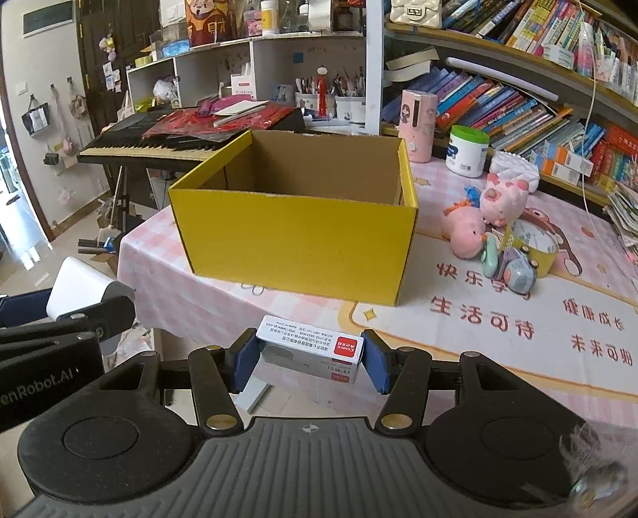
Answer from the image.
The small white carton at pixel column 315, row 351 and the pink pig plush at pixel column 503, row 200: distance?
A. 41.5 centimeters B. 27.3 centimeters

A. 41.5 centimeters

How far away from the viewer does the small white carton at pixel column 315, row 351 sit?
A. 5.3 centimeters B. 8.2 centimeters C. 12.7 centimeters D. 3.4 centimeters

C. 12.7 centimeters

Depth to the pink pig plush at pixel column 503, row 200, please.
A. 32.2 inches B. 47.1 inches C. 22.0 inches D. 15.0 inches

D. 15.0 inches

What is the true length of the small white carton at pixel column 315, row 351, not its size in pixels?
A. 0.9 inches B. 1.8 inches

B. 1.8 inches

